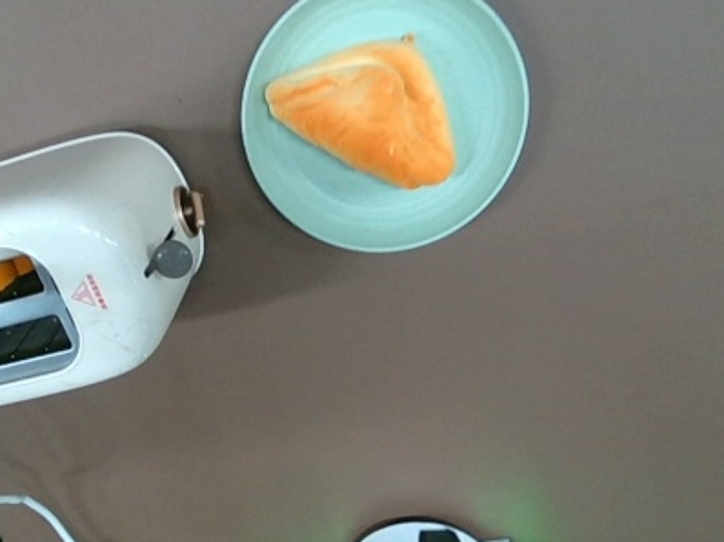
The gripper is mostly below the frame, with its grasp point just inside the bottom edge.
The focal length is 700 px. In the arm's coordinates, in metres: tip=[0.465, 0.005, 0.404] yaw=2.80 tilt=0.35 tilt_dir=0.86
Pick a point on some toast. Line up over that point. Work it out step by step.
Toast: at (370, 115)
Spot straight below the gripper: (316, 130)
Error right in the picture ≈ 0.036 m
Error up in the picture ≈ 0.012 m
Picture right, in the arm's axes = (cos(yaw), sin(yaw)) = (cos(2.80), sin(2.80)) = (-0.942, 0.335)
Picture up, in the arm's axes = (-sin(yaw), cos(yaw)) = (-0.335, -0.942)
Move = error right × picture right + error up × picture up = 0.036 × (-0.942, 0.335) + 0.012 × (-0.335, -0.942) = (-0.038, 0.001) m
Goal = tip + move = (0.465, 0.005) + (-0.038, 0.001) = (0.427, 0.006) m
Distance to move = √((-0.038)² + 0.001²) = 0.038 m
Already lined up (within 0.02 m)? 0.038 ≥ 0.02, so no
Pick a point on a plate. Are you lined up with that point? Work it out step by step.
Plate: at (301, 173)
Spot straight below the gripper: (316, 130)
Error right in the picture ≈ -0.014 m
Error up in the picture ≈ -0.042 m
Picture right, in the arm's axes = (cos(yaw), sin(yaw)) = (cos(2.80), sin(2.80)) = (-0.942, 0.335)
Picture up, in the arm's axes = (-sin(yaw), cos(yaw)) = (-0.335, -0.942)
Move = error right × picture right + error up × picture up = -0.014 × (-0.942, 0.335) + (-0.042) × (-0.335, -0.942) = (0.027, 0.035) m
Goal = tip + move = (0.465, 0.005) + (0.027, 0.035) = (0.492, 0.040) m
Distance to move = √(0.027² + 0.035²) = 0.044 m
Lined up (within 0.02 m)? 0.044 ≥ 0.02, so no
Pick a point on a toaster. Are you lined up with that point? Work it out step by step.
Toaster: at (95, 220)
Spot straight below the gripper: (316, 130)
Error right in the picture ≈ -0.121 m
Error up in the picture ≈ -0.026 m
Picture right, in the arm's axes = (cos(yaw), sin(yaw)) = (cos(2.80), sin(2.80)) = (-0.942, 0.335)
Picture up, in the arm's axes = (-sin(yaw), cos(yaw)) = (-0.335, -0.942)
Move = error right × picture right + error up × picture up = -0.121 × (-0.942, 0.335) + (-0.026) × (-0.335, -0.942) = (0.123, -0.016) m
Goal = tip + move = (0.465, 0.005) + (0.123, -0.016) = (0.588, -0.011) m
Distance to move = √(0.123² + (-0.016)²) = 0.124 m
Lined up (within 0.02 m)? 0.124 ≥ 0.02, so no
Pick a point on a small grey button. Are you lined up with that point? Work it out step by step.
Small grey button: at (170, 262)
Spot straight below the gripper: (316, 130)
Error right in the picture ≈ -0.083 m
Error up in the picture ≈ -0.057 m
Picture right, in the arm's axes = (cos(yaw), sin(yaw)) = (cos(2.80), sin(2.80)) = (-0.942, 0.335)
Picture up, in the arm's axes = (-sin(yaw), cos(yaw)) = (-0.335, -0.942)
Move = error right × picture right + error up × picture up = -0.083 × (-0.942, 0.335) + (-0.057) × (-0.335, -0.942) = (0.097, 0.026) m
Goal = tip + move = (0.465, 0.005) + (0.097, 0.026) = (0.562, 0.031) m
Distance to move = √(0.097² + 0.026²) = 0.100 m
Lined up (within 0.02 m)? 0.100 ≥ 0.02, so no
